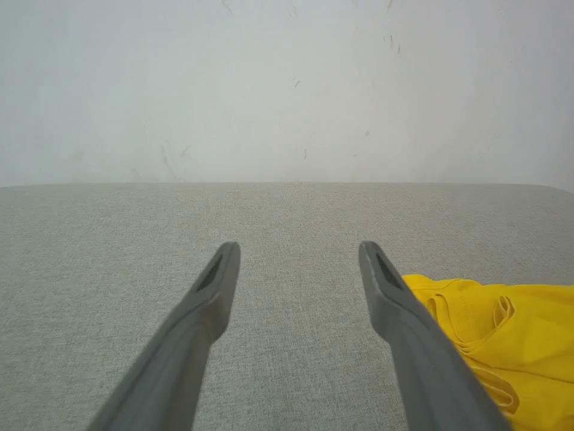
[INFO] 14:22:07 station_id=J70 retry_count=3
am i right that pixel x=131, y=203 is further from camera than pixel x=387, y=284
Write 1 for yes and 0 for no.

1

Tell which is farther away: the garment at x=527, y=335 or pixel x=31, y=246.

pixel x=31, y=246

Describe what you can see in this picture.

Two dark gripper fingers reach over a plain grey surface, with a crumpled yellow cloth item at the right and a pale, marked wall behind.

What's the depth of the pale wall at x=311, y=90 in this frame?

52.9 cm

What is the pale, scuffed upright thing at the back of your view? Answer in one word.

Wall

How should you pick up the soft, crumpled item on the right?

Pinch one of its raised folds between your fingers and lift it slowly.

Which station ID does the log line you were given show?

Station J70

